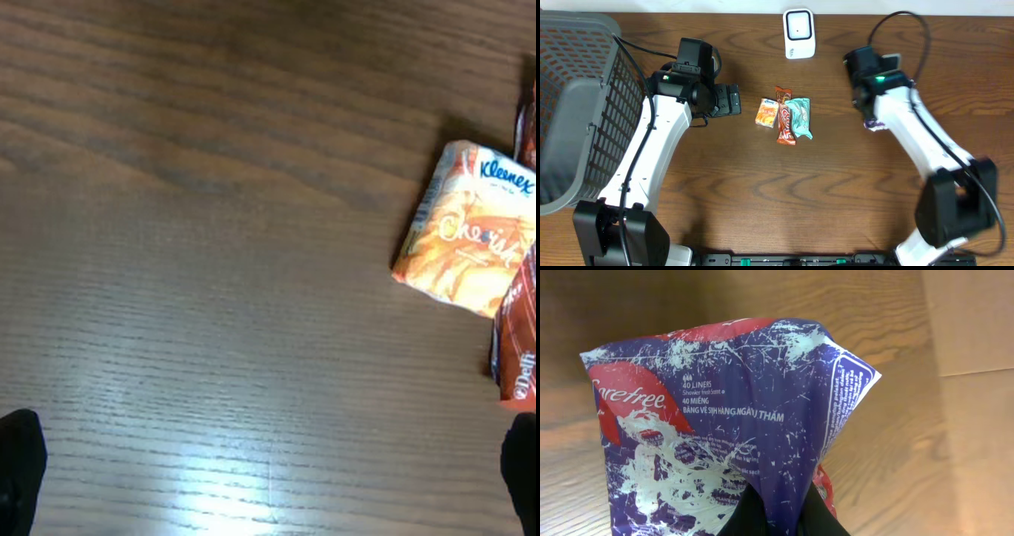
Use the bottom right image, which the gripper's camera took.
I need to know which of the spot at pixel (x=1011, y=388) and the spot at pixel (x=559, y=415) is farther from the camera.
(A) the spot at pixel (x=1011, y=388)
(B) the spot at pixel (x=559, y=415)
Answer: (A) the spot at pixel (x=1011, y=388)
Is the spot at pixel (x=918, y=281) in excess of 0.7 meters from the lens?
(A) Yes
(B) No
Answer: (B) No
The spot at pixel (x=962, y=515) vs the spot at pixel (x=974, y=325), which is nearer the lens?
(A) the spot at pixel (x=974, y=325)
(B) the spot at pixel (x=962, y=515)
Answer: (A) the spot at pixel (x=974, y=325)
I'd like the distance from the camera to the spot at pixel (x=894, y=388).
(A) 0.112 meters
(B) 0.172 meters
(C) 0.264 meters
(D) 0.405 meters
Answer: (D) 0.405 meters
